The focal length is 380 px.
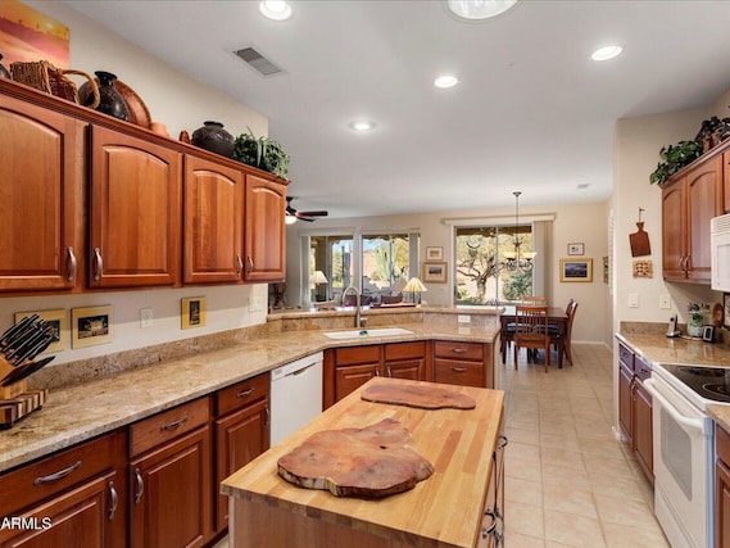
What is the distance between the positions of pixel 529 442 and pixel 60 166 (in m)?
3.69

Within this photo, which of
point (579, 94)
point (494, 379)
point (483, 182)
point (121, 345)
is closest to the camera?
point (121, 345)

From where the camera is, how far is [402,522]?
2.82 ft

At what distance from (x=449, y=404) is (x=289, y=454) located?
0.73 metres

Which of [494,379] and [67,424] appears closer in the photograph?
[67,424]

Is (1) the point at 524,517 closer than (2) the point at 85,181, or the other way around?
(2) the point at 85,181

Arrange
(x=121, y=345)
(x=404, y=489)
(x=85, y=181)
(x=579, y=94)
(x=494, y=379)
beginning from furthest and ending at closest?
(x=494, y=379), (x=579, y=94), (x=121, y=345), (x=85, y=181), (x=404, y=489)

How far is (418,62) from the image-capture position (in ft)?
7.51

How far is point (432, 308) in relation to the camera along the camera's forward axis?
4.09 m

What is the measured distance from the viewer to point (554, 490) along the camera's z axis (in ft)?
8.33

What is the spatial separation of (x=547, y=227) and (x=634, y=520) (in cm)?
614

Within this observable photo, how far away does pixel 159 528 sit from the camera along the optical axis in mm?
1634

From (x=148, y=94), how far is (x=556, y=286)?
734cm

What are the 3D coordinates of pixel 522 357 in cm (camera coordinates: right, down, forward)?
(273, 144, 649)

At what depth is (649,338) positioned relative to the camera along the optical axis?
2.89m

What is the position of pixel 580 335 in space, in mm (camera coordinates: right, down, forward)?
(4147, 1182, 7214)

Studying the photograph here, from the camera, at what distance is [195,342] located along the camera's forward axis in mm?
2558

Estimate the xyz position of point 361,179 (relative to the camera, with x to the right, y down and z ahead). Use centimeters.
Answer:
(-5, -136, 542)

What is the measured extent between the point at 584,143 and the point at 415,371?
279cm

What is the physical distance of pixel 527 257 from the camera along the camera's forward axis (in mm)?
7587

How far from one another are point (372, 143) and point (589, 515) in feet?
11.3

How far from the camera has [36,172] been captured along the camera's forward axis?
1476 millimetres

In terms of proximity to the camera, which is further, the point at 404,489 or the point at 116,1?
the point at 116,1
